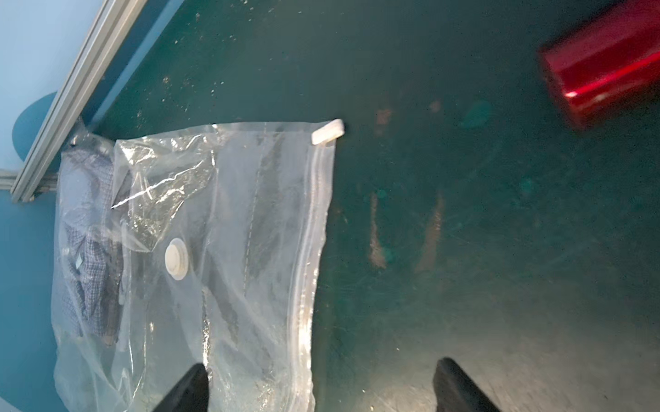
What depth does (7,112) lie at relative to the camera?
532 millimetres

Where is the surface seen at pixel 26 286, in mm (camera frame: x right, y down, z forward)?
(-700, 174, 655)

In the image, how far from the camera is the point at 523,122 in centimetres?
20.6

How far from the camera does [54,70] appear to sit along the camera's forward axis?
1.592ft

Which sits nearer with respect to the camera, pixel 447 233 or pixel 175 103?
pixel 447 233

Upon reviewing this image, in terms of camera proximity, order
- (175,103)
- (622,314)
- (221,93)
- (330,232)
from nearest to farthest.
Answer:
(622,314)
(330,232)
(221,93)
(175,103)

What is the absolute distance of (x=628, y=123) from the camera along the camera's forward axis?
0.589 ft

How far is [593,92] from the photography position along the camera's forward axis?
0.158 m

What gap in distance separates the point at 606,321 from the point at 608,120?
0.342ft

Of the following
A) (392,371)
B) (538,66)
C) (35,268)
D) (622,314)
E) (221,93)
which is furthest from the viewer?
(35,268)

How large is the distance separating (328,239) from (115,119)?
50.7 cm

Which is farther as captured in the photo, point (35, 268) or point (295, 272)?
point (35, 268)

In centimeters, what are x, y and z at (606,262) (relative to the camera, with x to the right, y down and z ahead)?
(15.3, 3.0, 18.3)

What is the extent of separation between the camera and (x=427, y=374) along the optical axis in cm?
23.3

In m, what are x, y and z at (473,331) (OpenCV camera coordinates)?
(0.098, 0.081, 0.217)

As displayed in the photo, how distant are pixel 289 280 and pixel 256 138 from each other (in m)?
0.149

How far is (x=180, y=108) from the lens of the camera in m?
0.425

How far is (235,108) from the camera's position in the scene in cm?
36.0

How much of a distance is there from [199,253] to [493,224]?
33.2 cm

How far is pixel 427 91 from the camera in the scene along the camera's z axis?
0.240 metres

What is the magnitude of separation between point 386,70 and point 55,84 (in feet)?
1.933

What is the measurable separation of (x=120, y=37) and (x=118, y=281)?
0.361m

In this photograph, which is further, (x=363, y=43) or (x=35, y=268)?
(x=35, y=268)
